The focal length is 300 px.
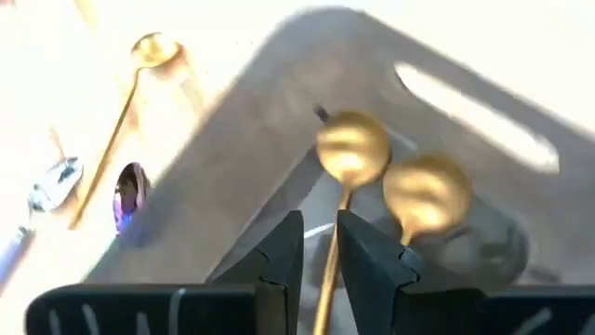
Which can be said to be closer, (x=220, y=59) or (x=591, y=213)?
(x=591, y=213)

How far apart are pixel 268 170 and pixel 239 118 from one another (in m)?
0.04

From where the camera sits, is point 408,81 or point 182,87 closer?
point 408,81

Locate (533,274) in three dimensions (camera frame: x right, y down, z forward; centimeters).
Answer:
(10.8, 4.8, 13.6)

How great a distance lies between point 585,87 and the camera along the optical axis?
0.460 feet

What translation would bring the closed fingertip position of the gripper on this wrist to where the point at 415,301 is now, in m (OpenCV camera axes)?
(0.012, 0.007, -0.052)

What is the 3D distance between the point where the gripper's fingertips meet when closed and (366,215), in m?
0.06

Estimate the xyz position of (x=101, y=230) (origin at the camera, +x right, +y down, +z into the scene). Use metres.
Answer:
(-0.148, 0.047, 0.230)

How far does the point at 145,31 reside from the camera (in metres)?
0.25

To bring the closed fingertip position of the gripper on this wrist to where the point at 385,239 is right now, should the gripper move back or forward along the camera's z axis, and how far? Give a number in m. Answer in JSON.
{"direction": "back", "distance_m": 0.029}

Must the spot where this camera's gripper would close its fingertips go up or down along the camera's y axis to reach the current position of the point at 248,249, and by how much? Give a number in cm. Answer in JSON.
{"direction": "down", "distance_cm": 3.1}

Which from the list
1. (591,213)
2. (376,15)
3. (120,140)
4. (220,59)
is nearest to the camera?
(591,213)

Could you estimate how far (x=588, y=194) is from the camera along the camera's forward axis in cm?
13.4

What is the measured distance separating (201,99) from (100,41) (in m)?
0.13

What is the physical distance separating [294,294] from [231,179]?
0.13 m

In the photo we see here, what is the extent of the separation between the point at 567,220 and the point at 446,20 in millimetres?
116

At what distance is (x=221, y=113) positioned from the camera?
20.9 cm

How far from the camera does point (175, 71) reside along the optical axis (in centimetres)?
23.0

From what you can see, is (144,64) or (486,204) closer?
(486,204)

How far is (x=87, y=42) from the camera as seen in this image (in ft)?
0.90

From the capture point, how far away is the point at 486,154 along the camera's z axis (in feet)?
0.49

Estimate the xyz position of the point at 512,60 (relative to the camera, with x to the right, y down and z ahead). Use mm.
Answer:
(111, -55, 152)

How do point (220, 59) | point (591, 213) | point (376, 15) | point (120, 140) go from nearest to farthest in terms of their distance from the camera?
point (591, 213)
point (376, 15)
point (220, 59)
point (120, 140)

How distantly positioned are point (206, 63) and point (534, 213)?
21.7cm

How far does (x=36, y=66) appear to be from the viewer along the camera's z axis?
0.29 metres

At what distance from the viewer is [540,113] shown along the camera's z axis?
0.475 ft

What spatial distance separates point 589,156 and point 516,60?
0.185 feet
